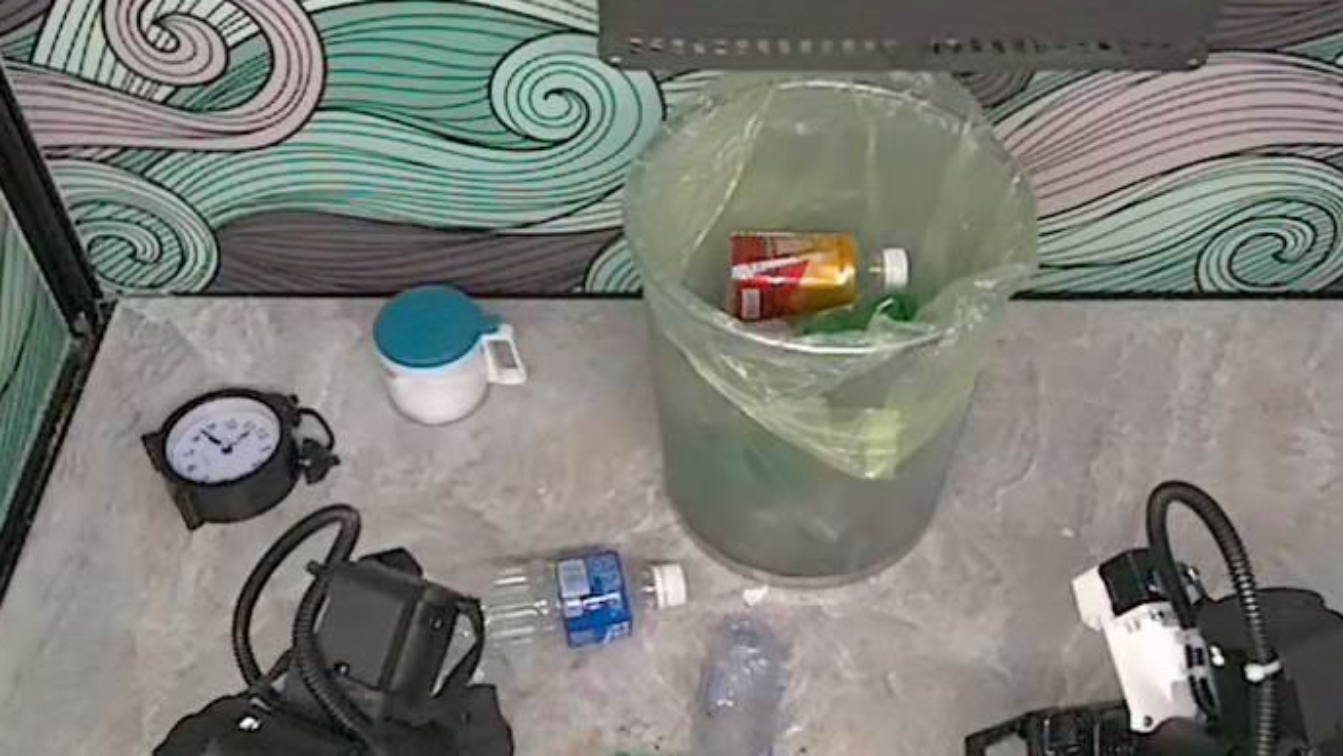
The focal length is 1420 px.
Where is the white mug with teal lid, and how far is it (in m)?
(440, 352), 1.102 m
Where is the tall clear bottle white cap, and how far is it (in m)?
(750, 682), 0.983 m
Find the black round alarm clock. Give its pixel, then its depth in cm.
(225, 454), 109.3 cm
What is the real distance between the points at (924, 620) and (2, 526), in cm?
73.2
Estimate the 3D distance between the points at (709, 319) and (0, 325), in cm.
65.0
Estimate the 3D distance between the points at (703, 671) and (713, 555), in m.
0.10
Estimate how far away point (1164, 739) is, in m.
0.72
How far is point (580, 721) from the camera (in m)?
0.98
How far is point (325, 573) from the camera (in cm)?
67.1
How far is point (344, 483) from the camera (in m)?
1.11
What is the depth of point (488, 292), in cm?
125.4
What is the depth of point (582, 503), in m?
1.10
